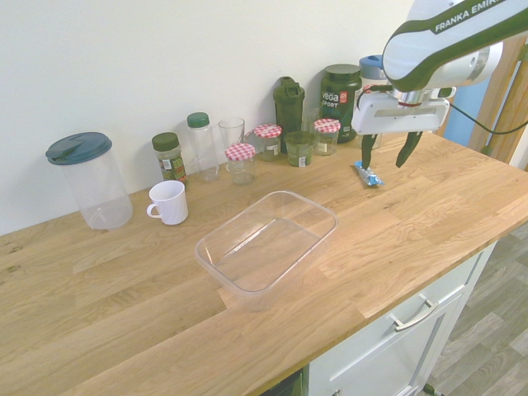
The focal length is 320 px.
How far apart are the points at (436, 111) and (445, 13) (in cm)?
29.0
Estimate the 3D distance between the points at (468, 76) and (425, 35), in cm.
11.3
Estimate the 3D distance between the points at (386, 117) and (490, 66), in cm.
19.0
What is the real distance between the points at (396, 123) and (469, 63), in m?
0.194
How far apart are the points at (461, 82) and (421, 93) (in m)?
0.095
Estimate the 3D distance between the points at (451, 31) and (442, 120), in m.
0.308
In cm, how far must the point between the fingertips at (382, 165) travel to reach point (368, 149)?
7.6
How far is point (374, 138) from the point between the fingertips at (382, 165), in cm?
9.4
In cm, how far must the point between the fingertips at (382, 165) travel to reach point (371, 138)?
9.8
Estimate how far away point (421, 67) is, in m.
0.452
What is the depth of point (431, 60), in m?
0.438
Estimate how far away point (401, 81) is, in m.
0.487
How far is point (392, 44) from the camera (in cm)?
48.2
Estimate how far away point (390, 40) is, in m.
0.488
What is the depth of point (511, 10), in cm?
34.6
